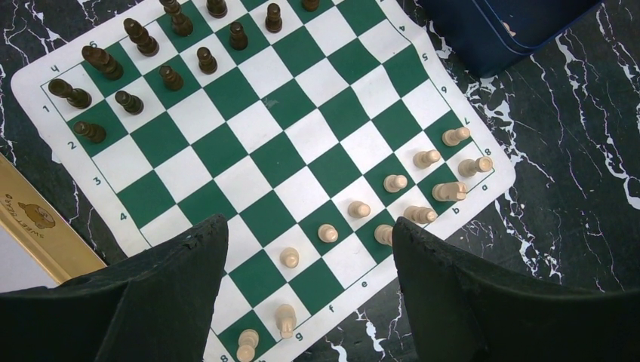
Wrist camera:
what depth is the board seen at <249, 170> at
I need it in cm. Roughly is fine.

29 centimetres

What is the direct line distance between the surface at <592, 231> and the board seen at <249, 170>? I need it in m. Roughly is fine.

0.35 metres

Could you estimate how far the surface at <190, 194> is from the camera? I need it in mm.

280 millimetres

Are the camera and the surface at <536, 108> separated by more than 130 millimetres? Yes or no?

Yes

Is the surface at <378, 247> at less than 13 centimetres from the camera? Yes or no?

No

